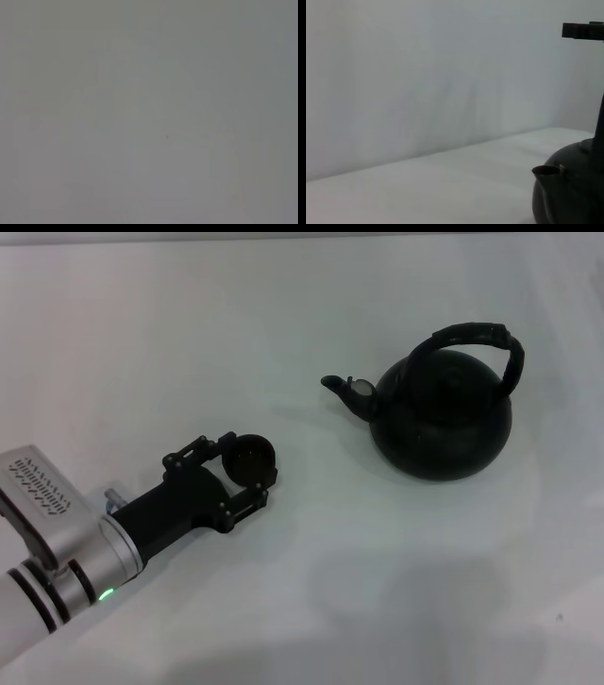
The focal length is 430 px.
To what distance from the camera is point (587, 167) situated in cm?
30.2

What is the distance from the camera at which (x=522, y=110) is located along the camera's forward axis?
0.76 metres

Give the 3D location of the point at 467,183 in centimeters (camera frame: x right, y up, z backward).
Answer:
(1.5, -8.4, -51.0)

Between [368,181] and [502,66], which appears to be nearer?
[368,181]

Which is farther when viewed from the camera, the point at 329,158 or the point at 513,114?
the point at 513,114

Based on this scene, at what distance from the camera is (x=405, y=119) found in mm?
576

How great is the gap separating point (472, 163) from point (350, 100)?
18.8cm

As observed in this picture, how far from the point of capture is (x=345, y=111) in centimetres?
50.7

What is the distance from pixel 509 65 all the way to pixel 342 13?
0.31 metres

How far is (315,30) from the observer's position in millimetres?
462

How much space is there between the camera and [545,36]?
0.77 meters

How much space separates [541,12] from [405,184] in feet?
1.33

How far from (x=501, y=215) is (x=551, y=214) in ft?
0.43

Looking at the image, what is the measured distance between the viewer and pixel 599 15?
34.61 inches

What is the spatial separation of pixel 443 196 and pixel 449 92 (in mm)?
200

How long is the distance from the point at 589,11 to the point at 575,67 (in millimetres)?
108

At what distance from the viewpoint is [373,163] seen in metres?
0.55

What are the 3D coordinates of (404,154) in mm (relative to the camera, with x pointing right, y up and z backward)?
(-69, -59, -588)

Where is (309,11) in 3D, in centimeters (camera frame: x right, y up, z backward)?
(-15.0, 10.4, -45.4)

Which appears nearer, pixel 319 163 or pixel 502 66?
pixel 319 163

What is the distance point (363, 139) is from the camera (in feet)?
1.75
